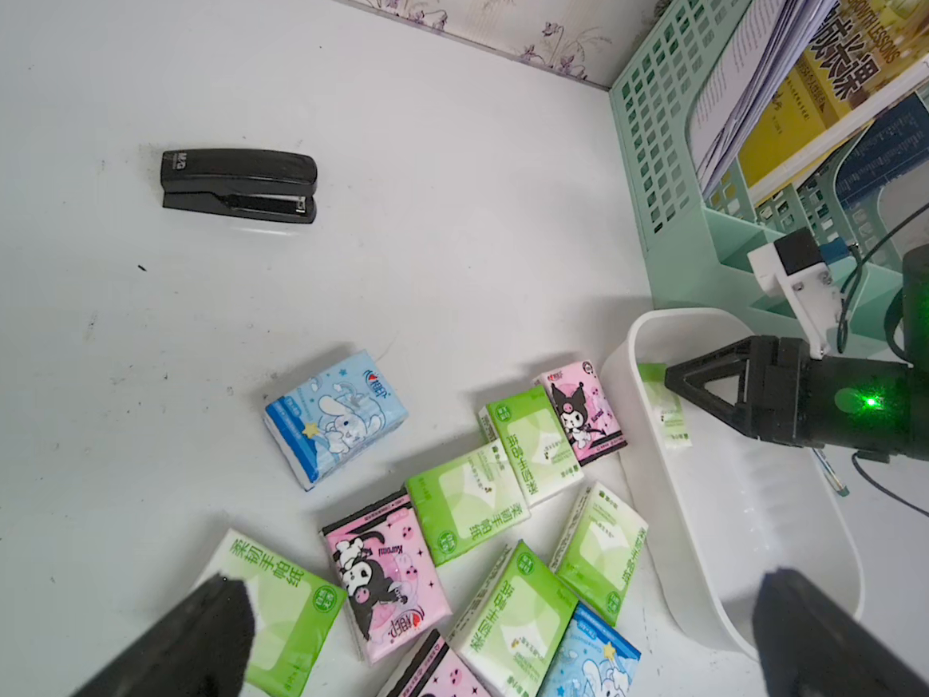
what depth is the light green pack located at 508,631 at
Give it in millimetres. The depth at the light green pack located at 508,631 is 322 mm.
Does the light green pack located at 508,631 surpass 26 mm in width? Reply YES or NO. YES.
How wide should I open the fingers to get around the box located at 465,494, in millimetres? The true width of the box located at 465,494 is 70 mm.
Report the depth value at the box located at 465,494. Give it in millimetres. In camera coordinates, the box located at 465,494 has a depth of 352 mm.
